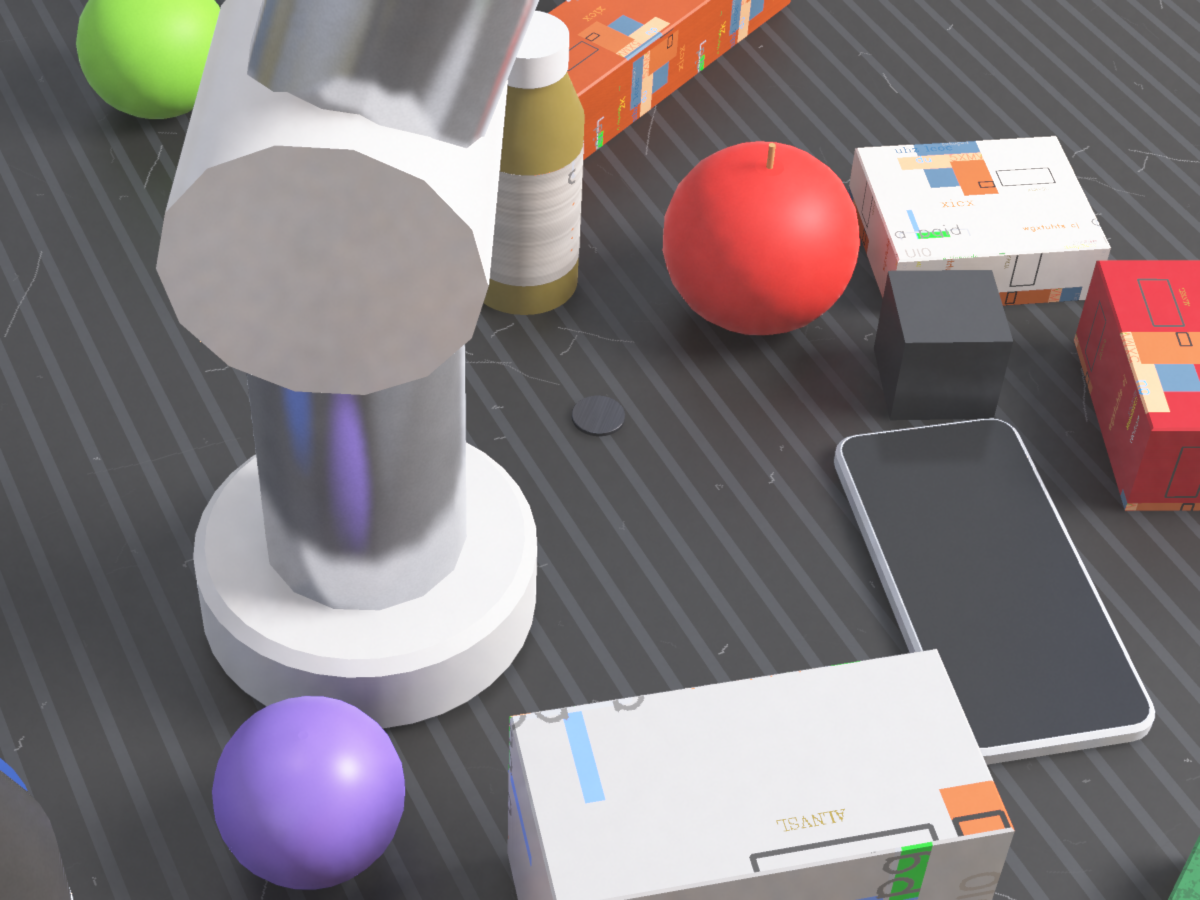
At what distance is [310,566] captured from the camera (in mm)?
637

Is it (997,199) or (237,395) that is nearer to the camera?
(237,395)

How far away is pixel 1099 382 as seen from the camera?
768 millimetres

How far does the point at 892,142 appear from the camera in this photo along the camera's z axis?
34.91 inches

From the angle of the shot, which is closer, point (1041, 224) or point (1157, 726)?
point (1157, 726)

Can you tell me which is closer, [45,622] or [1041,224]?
[45,622]

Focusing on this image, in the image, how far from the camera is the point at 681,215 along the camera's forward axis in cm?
76.4

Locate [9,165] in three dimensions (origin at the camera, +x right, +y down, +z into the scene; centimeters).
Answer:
(-24.7, -11.9, 85.1)

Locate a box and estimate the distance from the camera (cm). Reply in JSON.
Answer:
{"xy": [979, 215], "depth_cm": 80.9}

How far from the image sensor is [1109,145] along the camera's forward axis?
0.891 metres

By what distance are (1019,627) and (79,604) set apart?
0.318 m

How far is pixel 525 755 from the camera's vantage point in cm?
56.6

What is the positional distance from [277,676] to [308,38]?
8.87 inches

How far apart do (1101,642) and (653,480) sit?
16.8 cm

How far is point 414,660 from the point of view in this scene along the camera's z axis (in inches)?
25.05

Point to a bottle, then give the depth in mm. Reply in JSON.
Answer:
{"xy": [538, 178], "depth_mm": 752}

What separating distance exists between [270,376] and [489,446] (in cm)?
20.1

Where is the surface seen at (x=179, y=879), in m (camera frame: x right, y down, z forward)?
(-0.127, 0.130, 0.616)

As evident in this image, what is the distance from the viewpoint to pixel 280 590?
0.651m
